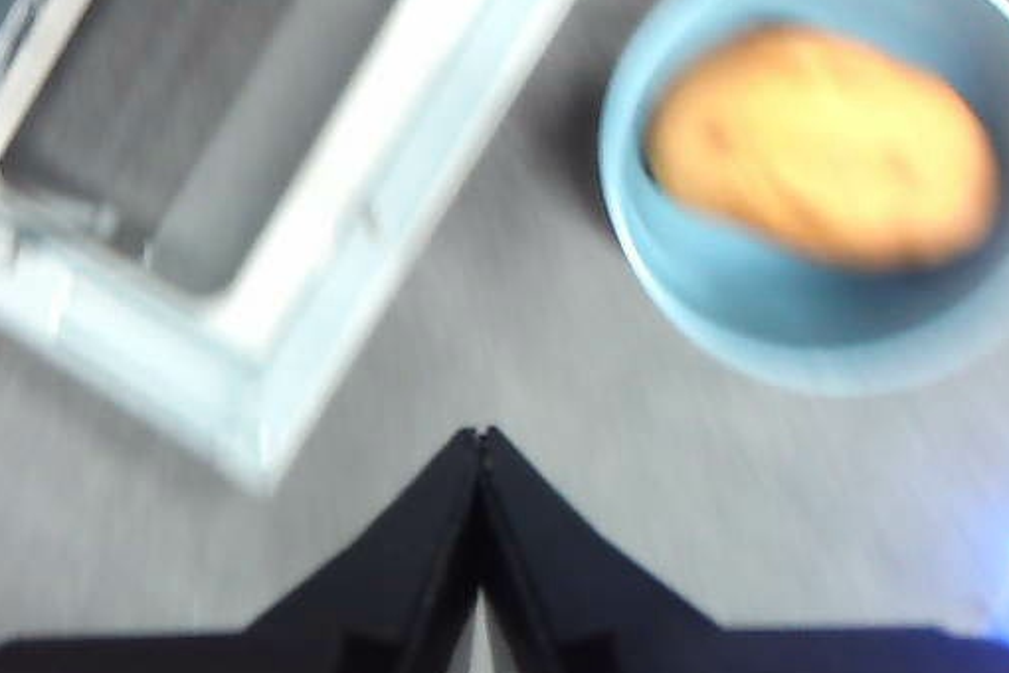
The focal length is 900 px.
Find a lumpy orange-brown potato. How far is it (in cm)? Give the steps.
Pixel: (804, 135)
Edge pixels: (675, 81), (994, 215)
Apparent size = √((994 - 675)² + (215 - 81)²) = 346 px
Actual size ≈ 9.5 cm
Distance from the camera = focal length × actual size / apparent size = 900 × 9.5 / 346 = 24.7 cm
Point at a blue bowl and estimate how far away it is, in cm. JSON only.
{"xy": [800, 323], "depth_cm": 26.7}
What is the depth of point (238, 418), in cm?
27.5
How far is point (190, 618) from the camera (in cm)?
32.4
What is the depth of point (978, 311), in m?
0.242
